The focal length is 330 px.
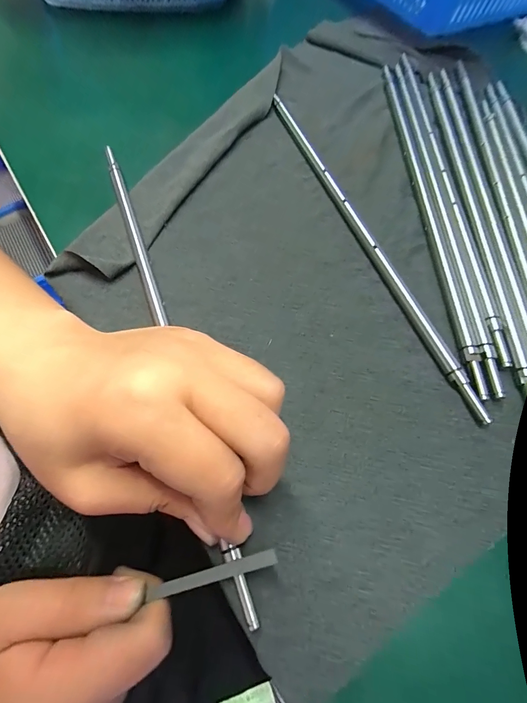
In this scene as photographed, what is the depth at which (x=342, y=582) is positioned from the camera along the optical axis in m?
0.131

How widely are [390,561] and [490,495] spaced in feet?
0.173

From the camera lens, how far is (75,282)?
192 mm

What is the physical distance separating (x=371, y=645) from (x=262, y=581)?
0.044 meters

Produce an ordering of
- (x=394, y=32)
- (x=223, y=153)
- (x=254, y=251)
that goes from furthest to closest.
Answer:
(x=394, y=32)
(x=223, y=153)
(x=254, y=251)

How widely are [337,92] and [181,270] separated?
0.210 meters

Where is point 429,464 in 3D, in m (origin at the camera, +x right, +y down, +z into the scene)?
(0.074, 0.051, 0.149)

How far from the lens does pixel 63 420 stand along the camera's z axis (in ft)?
0.355

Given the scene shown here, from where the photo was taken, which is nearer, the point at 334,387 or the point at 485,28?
the point at 334,387

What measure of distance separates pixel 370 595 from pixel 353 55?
38.7 centimetres

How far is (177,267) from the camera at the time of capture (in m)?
0.196

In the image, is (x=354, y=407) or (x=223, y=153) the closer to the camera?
(x=354, y=407)

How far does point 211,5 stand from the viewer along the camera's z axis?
0.309 m

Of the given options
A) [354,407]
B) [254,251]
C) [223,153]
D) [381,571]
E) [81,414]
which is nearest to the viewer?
[81,414]

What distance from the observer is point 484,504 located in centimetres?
14.2

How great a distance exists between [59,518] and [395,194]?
0.300 meters

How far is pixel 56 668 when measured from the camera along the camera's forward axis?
0.392ft

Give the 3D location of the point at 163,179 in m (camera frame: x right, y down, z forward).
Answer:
(-0.066, -0.114, 0.223)

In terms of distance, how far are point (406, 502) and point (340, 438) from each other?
0.122 ft

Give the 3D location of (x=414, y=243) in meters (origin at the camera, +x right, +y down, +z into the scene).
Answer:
(0.092, -0.066, 0.203)

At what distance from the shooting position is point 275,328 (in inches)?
7.17

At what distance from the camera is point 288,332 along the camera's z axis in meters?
0.180

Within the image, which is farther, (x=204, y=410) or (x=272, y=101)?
(x=272, y=101)
